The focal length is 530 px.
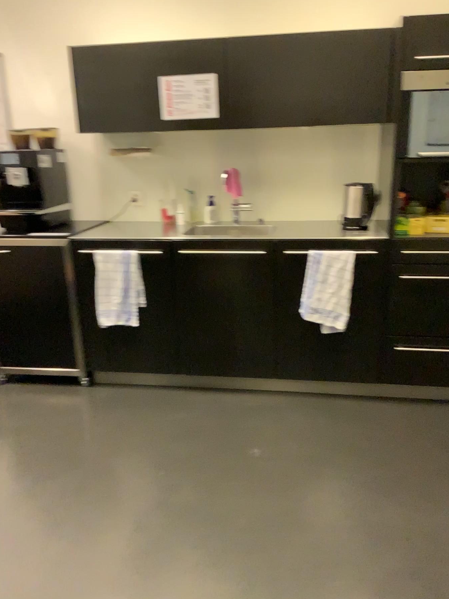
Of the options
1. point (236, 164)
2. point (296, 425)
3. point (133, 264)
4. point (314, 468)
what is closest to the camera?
point (314, 468)

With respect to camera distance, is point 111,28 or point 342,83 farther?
point 111,28

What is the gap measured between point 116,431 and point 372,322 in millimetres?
1419

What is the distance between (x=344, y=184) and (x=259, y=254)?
29.6 inches

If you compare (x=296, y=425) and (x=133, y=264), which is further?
(x=133, y=264)

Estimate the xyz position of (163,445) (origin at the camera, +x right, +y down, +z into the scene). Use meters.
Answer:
(-0.29, 0.69, 2.52)

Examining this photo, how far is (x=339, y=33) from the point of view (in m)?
2.66

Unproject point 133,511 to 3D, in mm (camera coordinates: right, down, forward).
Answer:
(-352, 821, 2074)

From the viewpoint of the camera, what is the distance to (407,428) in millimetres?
2617

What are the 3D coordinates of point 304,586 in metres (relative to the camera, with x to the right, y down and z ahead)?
(0.26, 0.92, 1.71)

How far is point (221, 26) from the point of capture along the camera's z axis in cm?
303

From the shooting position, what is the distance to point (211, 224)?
323 cm

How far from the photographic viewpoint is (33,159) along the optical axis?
10.6ft

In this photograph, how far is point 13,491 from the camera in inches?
87.2

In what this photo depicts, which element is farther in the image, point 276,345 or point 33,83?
point 33,83

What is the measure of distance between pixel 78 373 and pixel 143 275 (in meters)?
0.75

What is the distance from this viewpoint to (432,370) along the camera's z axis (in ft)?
9.29

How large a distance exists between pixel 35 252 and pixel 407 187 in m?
2.12

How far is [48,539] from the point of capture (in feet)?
6.38

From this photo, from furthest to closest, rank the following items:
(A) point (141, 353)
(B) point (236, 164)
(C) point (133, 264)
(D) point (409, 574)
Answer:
1. (B) point (236, 164)
2. (A) point (141, 353)
3. (C) point (133, 264)
4. (D) point (409, 574)

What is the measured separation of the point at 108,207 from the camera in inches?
135

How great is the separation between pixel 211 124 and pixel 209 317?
1036 mm

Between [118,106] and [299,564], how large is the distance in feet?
7.79
